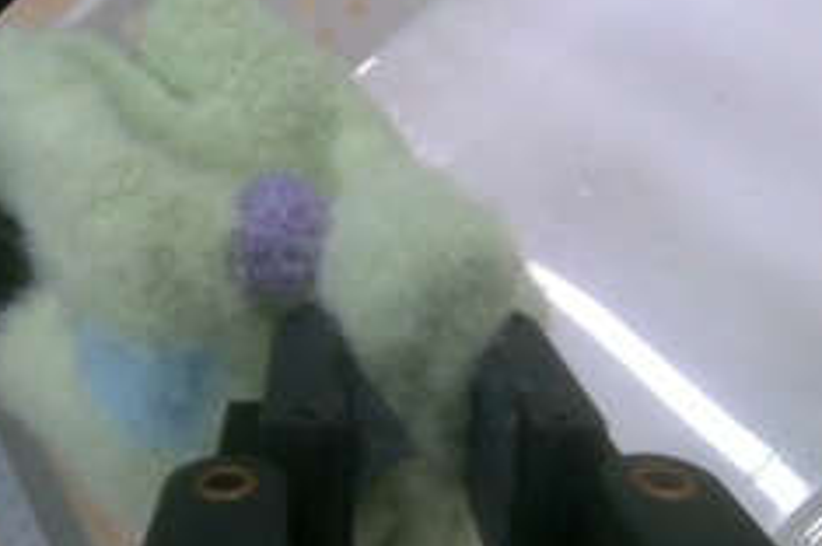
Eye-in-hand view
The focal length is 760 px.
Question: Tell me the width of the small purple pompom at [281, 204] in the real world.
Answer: About 1.0 cm.

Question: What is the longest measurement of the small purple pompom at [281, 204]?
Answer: About 1.5 cm.

